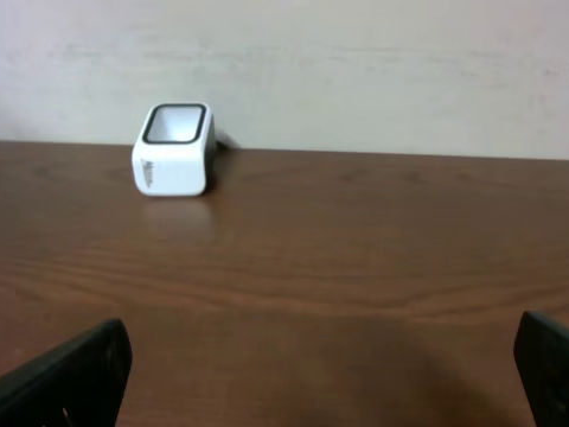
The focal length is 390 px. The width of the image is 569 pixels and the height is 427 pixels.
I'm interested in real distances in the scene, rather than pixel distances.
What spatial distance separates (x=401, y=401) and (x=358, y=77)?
431 mm

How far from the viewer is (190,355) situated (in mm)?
290

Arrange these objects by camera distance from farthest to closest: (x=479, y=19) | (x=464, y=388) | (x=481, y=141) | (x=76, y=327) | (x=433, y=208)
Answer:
(x=481, y=141)
(x=479, y=19)
(x=433, y=208)
(x=76, y=327)
(x=464, y=388)

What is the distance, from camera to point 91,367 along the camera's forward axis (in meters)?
0.08

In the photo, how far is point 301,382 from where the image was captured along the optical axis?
264 mm

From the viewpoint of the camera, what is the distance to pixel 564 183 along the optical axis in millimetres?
486

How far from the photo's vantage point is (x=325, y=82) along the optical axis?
54.8 centimetres

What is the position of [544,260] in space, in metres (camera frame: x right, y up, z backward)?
(0.256, -0.046, -0.357)

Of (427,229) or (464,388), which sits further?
(427,229)

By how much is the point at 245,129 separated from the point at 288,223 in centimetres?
23.2

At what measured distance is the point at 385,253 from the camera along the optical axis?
0.38 metres

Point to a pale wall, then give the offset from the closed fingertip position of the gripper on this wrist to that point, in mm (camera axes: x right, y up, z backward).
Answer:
(415, 59), offset (173, 246, -420)

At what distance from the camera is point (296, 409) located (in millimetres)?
248

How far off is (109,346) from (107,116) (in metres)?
0.62

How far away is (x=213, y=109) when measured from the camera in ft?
1.96

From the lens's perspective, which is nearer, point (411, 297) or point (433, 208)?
point (411, 297)

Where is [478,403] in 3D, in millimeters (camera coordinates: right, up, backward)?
(127, -124, -241)

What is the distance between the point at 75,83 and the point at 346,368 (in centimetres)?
58.4
